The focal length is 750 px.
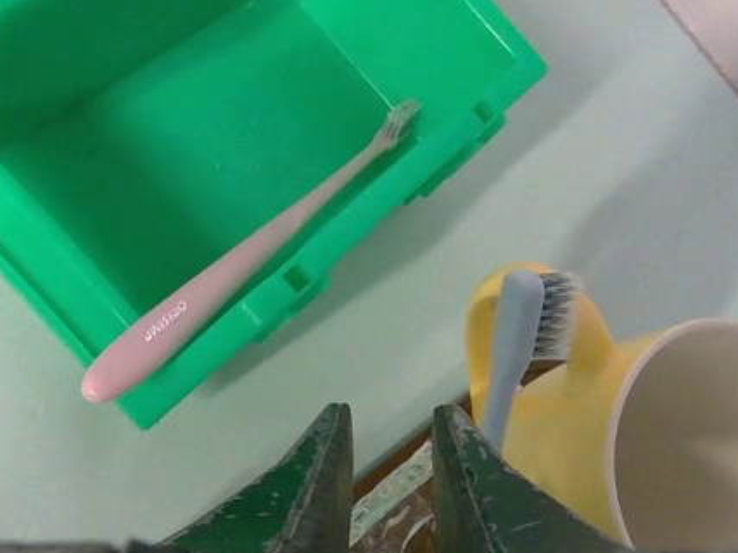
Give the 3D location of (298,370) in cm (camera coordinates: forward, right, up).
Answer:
(28.7, -2.7, -3.7)

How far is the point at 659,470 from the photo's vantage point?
0.236 metres

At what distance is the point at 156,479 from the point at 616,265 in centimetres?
22.4

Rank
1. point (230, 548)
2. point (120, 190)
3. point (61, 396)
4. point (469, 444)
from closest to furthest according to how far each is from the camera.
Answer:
point (230, 548) < point (469, 444) < point (61, 396) < point (120, 190)

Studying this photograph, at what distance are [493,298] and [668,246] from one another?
198 millimetres

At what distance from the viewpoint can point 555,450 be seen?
0.185 metres

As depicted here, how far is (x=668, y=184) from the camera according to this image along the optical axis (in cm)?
37.2

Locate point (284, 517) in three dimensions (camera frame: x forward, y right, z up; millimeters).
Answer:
(86, -10, -29)

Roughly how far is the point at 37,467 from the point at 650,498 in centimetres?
20.5

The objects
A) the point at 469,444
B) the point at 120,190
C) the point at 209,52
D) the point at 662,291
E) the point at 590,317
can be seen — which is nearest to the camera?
the point at 469,444

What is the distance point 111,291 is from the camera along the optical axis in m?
0.229

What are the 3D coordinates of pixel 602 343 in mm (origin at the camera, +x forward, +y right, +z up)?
(186, 59, -17)

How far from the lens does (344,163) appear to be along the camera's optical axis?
0.313m

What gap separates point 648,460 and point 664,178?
18.3 cm

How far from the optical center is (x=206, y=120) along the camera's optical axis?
0.300 m

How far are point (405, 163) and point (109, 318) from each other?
0.337 feet

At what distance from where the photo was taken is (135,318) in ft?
0.754

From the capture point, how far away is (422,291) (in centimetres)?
31.3

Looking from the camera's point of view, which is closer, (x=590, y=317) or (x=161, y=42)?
(x=590, y=317)

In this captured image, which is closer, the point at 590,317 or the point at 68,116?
the point at 590,317

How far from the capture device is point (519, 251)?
334mm

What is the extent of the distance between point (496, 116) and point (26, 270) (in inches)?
6.27

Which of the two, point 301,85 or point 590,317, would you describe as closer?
point 590,317
